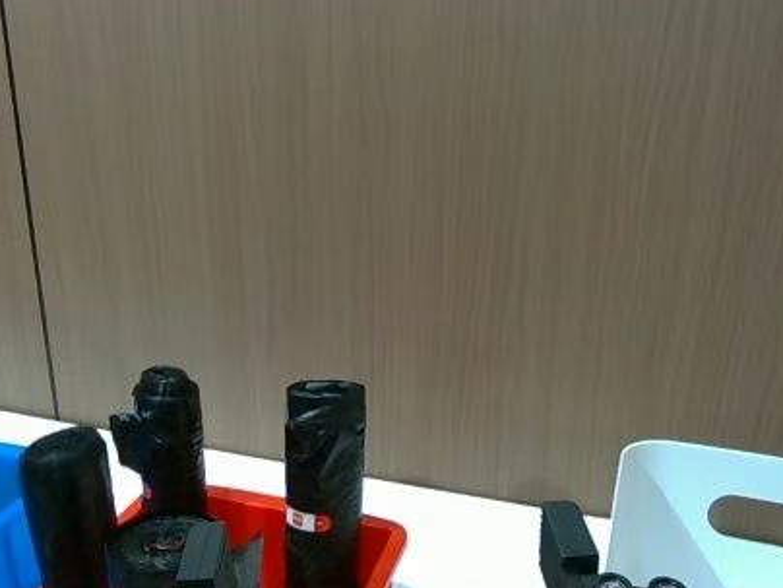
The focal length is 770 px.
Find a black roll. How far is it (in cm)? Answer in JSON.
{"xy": [326, 416], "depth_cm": 41.8}
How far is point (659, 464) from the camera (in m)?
0.476
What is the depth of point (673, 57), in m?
0.490
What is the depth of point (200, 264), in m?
0.645
